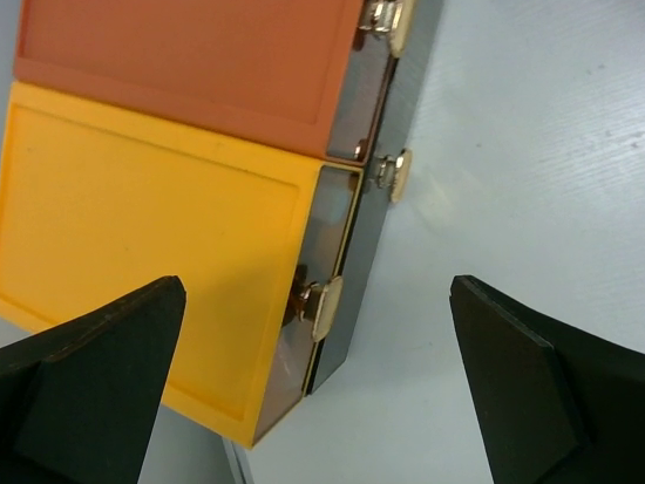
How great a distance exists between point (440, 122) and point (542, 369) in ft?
0.97

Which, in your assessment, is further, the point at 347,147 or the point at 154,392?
the point at 347,147

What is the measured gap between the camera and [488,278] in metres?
0.34

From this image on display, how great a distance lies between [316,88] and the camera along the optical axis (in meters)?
0.22

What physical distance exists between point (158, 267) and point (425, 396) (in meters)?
0.23

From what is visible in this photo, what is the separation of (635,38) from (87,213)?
376 millimetres

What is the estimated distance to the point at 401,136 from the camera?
1.113ft

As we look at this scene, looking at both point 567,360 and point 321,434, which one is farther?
point 321,434

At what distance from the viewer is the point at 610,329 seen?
31.4cm

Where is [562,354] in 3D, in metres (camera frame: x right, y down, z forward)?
(0.043, 0.020, 0.081)

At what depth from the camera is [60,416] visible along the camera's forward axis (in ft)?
0.28

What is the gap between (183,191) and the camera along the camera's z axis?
25.8cm

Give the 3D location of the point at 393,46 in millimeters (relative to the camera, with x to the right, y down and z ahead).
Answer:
(37, -102, 237)

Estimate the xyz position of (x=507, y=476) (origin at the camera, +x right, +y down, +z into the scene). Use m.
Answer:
(0.042, 0.053, 0.103)

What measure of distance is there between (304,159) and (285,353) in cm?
10.9

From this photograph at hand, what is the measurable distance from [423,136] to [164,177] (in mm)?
199

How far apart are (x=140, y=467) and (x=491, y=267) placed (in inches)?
11.24

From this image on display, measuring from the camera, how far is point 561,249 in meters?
0.32

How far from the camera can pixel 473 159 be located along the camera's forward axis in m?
0.34

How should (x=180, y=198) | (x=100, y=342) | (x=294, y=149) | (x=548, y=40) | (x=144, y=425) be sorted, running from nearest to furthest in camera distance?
(x=100, y=342), (x=144, y=425), (x=294, y=149), (x=180, y=198), (x=548, y=40)

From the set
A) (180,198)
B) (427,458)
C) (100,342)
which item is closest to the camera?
(100,342)

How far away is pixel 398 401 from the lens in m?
0.38

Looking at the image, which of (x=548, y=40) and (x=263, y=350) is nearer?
(x=263, y=350)
